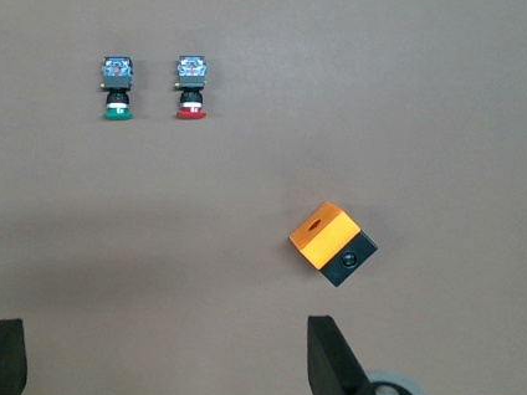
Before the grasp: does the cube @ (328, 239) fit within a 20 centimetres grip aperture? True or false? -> true
